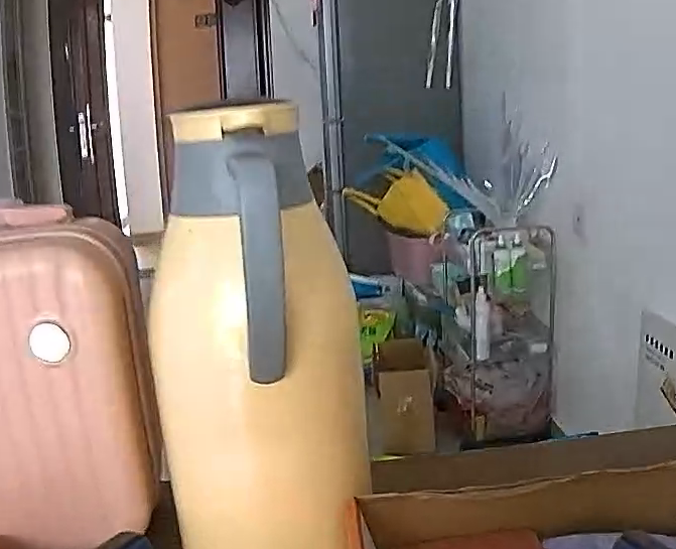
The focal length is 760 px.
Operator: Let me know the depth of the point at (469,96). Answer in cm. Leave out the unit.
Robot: 291.3
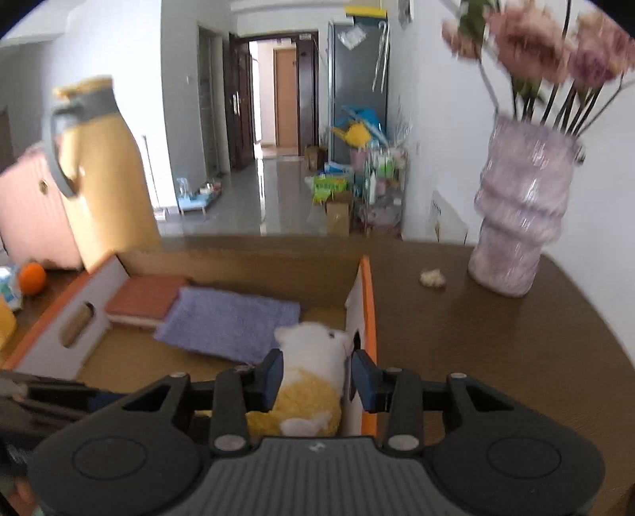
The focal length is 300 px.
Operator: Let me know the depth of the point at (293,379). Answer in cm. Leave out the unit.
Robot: 19.3
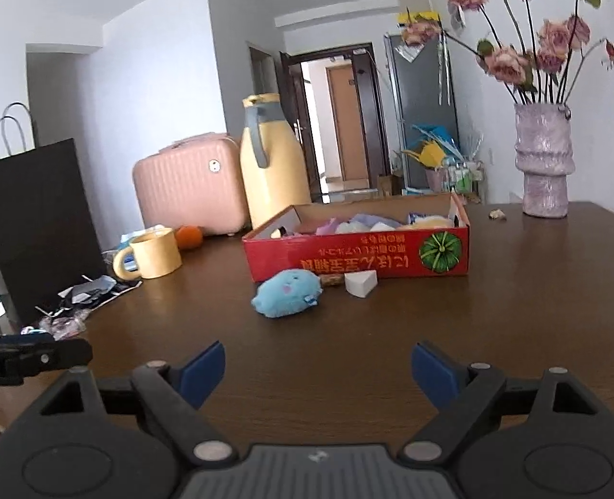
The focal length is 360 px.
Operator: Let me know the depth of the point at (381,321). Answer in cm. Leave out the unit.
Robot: 39.0
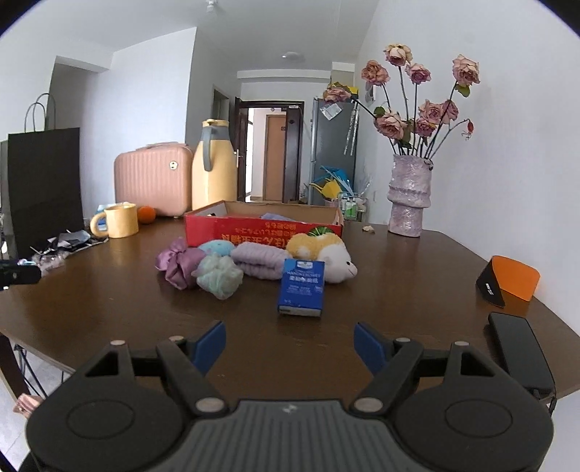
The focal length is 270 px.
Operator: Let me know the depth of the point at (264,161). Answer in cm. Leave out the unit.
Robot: 510.6
